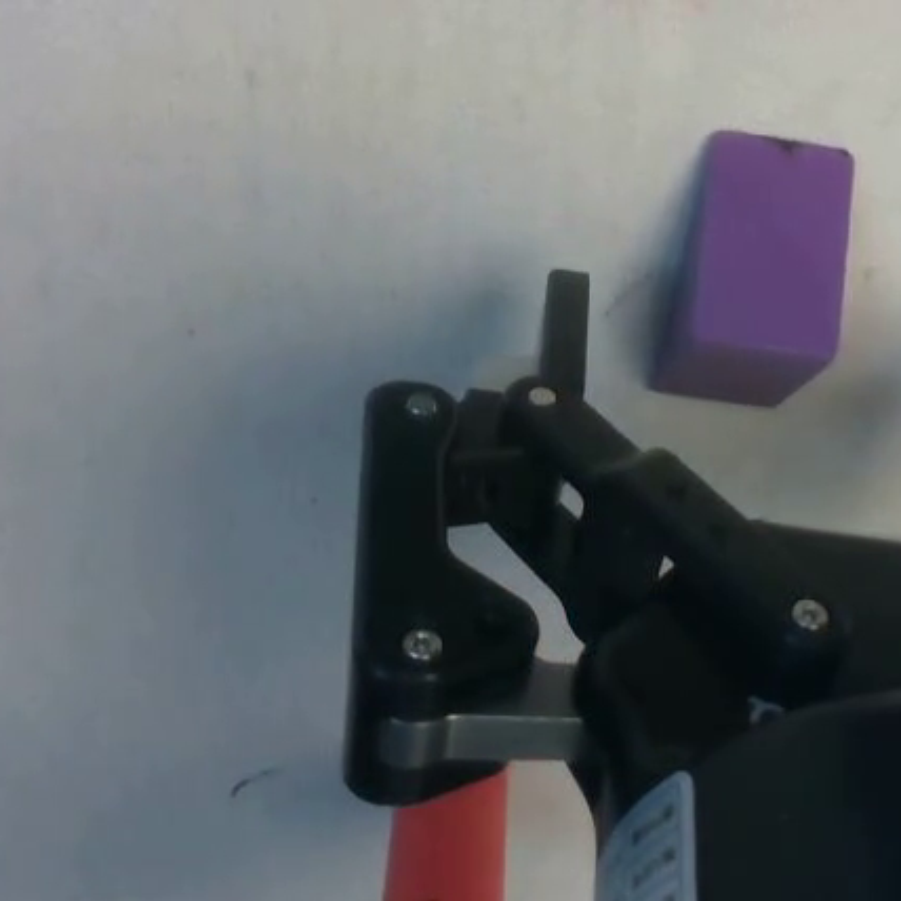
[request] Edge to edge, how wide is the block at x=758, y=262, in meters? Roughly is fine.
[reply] Around 0.03 m
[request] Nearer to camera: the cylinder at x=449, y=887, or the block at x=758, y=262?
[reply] The block
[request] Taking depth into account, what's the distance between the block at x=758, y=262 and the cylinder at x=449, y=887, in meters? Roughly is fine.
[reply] Around 0.16 m
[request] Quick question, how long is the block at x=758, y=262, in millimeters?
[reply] Around 56 mm
